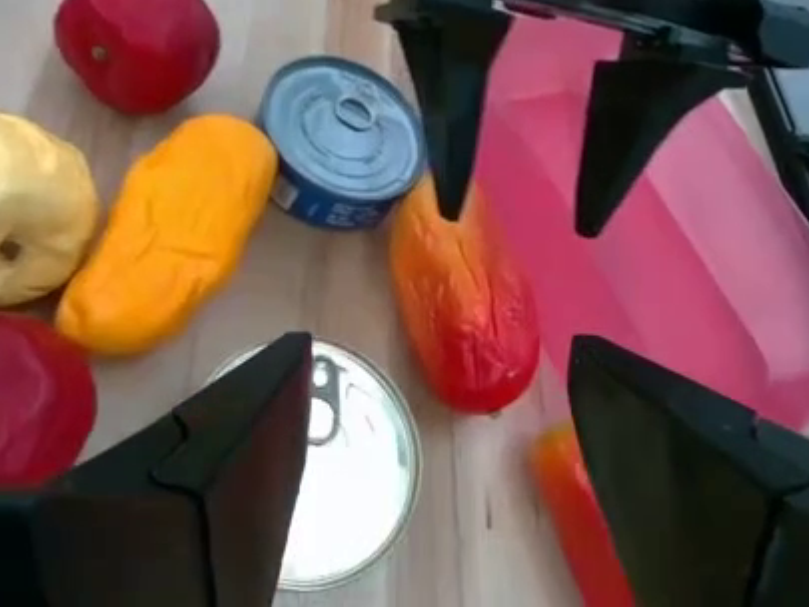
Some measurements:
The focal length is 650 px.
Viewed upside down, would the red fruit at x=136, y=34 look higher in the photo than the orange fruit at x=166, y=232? no
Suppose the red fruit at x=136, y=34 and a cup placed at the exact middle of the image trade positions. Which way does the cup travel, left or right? left
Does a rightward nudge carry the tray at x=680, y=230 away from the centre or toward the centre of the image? away from the centre
